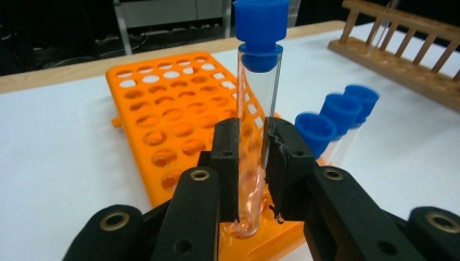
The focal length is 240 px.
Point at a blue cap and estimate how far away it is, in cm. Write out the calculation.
Position in the image: (315, 127)
Edges: (306, 113), (327, 144)
Size in the image = sqrt((327 - 306)**2 + (144 - 113)**2) = 37 px
Actual size ~ 1.5 cm
Depth = focal length * actual size / size in the image = 240 * 1.5 / 37 = 9.7 cm
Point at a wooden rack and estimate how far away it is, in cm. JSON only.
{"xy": [432, 84], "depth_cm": 34.4}
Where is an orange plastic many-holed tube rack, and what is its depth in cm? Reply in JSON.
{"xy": [175, 91], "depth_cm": 23.0}
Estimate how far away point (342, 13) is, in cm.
125.8
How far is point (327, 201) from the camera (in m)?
0.061
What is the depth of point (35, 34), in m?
1.527
